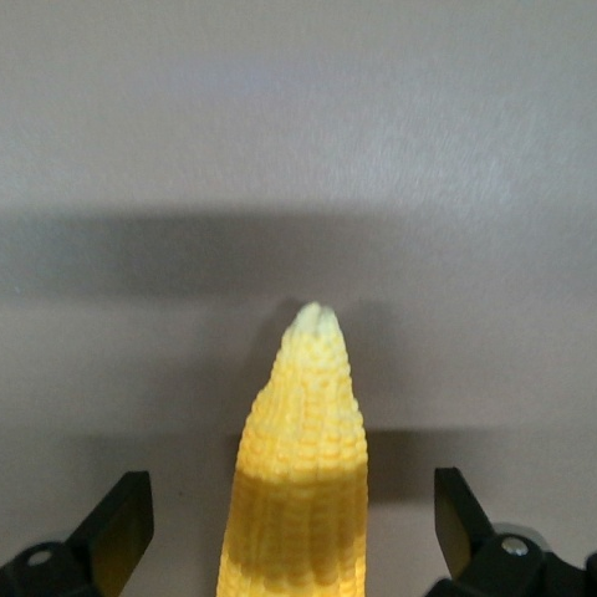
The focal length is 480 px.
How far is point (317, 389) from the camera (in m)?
0.14
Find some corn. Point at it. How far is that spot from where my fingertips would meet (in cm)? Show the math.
Where the fingertips would meet: at (294, 475), depth ≈ 16.4 cm
Corn: at (296, 525), depth ≈ 13.7 cm
Forward = object depth - fingertip depth = 13.7 - 16.4 = -2.7 cm
Right of the fingertips ≈ 0.2 cm
Down from the fingertips ≈ 0.5 cm
Distance = √(forward² + right² + down²) = √((-2.7)² + 0.2² + 0.5²) = 2.8 cm
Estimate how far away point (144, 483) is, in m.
0.14
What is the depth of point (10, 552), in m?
0.18
